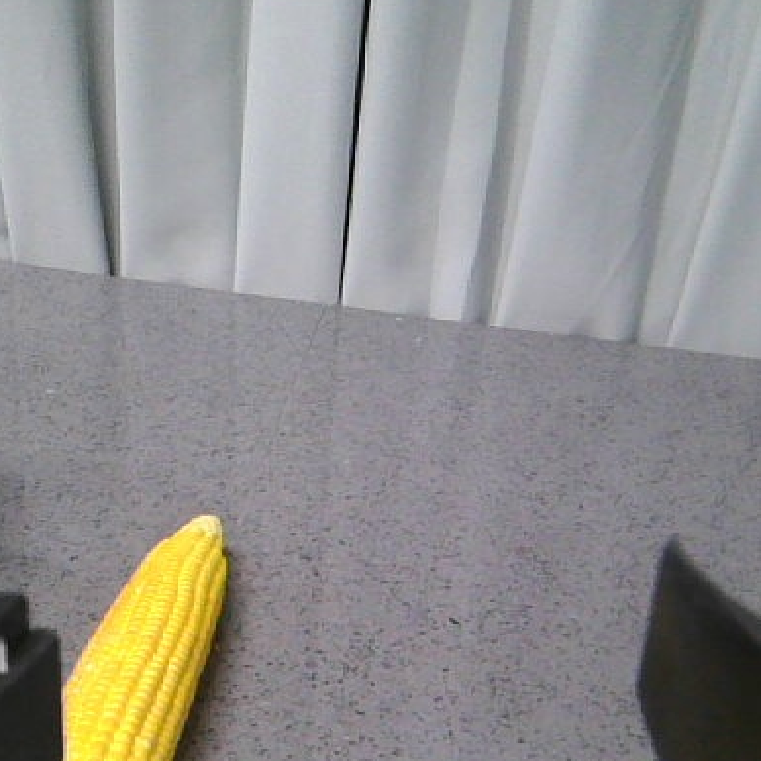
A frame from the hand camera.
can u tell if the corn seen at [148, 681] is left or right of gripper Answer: left
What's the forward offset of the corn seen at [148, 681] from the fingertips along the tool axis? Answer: 21 centimetres
